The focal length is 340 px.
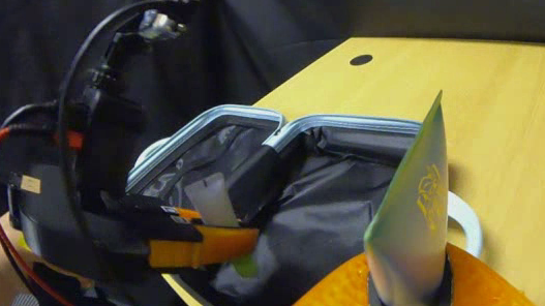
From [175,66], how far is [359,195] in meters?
0.790

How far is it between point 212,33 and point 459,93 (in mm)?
800

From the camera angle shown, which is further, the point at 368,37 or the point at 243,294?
the point at 368,37

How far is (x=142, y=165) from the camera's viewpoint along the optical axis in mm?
600

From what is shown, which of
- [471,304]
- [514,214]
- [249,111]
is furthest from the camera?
[249,111]

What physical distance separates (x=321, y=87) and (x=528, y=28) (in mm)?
473

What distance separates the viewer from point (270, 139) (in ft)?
1.592

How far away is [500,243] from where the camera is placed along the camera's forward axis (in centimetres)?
27.0

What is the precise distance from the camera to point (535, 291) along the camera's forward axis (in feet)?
0.696

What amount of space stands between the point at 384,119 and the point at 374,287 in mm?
317

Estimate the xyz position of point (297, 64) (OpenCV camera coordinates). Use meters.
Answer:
(0.069, -0.310, 1.007)

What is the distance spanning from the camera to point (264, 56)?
1.062 meters

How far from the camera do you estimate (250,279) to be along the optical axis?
1.253 feet

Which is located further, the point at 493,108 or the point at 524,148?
the point at 493,108

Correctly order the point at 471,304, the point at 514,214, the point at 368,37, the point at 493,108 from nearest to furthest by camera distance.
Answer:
the point at 471,304, the point at 514,214, the point at 493,108, the point at 368,37

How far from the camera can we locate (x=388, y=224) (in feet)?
0.279

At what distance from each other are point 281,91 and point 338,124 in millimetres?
353

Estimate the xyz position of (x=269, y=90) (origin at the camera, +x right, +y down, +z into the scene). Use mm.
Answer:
(-16, -238, 1127)

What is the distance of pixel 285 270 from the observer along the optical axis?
0.374 metres

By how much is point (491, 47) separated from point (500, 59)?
0.070 meters

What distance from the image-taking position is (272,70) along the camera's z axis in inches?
42.90

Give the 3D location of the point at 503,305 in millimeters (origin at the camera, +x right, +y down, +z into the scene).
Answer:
(65, 60, 77)

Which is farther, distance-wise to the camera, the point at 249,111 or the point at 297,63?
the point at 297,63
